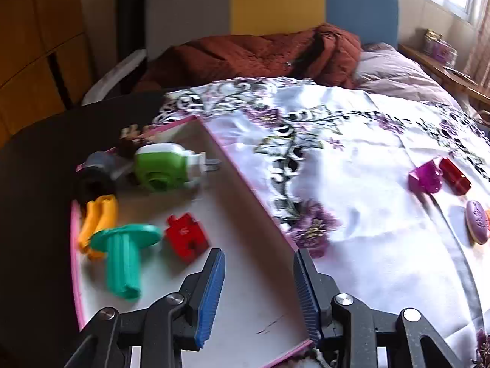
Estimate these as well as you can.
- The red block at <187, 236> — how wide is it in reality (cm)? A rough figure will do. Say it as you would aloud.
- Three centimetres.
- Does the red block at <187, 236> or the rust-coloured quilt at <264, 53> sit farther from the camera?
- The rust-coloured quilt.
